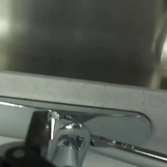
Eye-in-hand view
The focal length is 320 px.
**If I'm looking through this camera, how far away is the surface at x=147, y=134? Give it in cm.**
Its depth is about 45.4 centimeters.

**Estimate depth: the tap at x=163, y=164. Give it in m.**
Depth: 0.339 meters.

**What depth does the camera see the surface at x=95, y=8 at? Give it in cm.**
Looks like 52.8 centimeters.

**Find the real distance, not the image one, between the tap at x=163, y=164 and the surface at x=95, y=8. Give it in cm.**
Close to 29.0 centimeters.

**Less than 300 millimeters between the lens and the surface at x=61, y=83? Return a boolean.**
false

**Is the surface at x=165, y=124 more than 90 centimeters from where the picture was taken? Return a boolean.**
false

